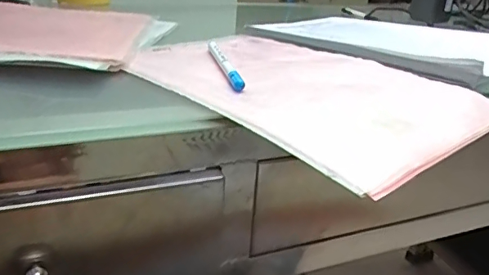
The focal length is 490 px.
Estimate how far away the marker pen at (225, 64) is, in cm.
44.5
